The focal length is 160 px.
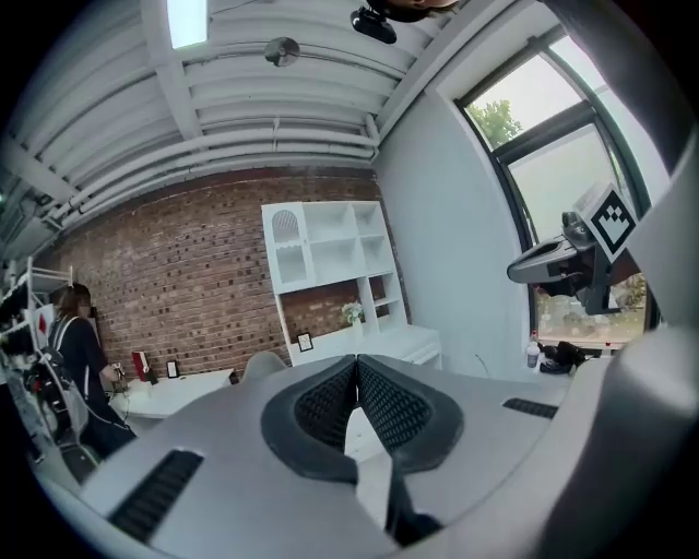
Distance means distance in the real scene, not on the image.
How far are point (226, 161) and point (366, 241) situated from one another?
152.1 cm

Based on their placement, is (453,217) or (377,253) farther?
(377,253)

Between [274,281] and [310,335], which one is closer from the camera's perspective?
[274,281]

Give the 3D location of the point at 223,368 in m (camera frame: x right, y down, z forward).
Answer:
(-1.076, 0.783, 1.076)

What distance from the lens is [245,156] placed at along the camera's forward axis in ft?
3.823

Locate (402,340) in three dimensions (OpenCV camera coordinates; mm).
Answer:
(368, 463, 1113)

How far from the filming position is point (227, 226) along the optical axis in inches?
48.05

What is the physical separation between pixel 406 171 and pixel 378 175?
49.1 centimetres

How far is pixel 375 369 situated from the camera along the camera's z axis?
85 mm

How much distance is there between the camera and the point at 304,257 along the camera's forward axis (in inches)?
44.56

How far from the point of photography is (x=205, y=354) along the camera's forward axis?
1037 mm

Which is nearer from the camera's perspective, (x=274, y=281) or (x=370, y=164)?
(x=274, y=281)

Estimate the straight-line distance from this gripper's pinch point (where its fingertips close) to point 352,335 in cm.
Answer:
140.0

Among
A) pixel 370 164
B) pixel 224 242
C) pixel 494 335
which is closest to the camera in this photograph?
pixel 494 335

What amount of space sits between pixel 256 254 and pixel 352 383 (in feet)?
4.839

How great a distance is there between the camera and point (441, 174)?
3.783ft

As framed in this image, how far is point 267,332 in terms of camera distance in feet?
4.141

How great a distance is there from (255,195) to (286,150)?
51.4 cm

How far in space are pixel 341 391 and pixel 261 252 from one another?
4.846 ft

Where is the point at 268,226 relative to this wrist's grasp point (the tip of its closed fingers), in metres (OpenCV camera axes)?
(-0.589, -0.400, 0.950)

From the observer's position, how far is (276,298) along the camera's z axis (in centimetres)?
105.1

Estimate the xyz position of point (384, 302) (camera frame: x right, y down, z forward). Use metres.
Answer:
(0.283, 0.227, 1.350)

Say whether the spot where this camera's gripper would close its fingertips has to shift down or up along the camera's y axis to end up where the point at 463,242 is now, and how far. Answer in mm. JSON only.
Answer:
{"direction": "up", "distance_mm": 311}

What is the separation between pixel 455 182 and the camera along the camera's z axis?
106.6cm

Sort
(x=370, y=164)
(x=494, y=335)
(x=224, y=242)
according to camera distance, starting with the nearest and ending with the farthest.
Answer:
(x=494, y=335), (x=224, y=242), (x=370, y=164)

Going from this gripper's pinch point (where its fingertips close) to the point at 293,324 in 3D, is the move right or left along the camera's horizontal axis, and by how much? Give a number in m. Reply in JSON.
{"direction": "left", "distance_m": 0.507}

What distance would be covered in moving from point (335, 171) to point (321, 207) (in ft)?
2.387
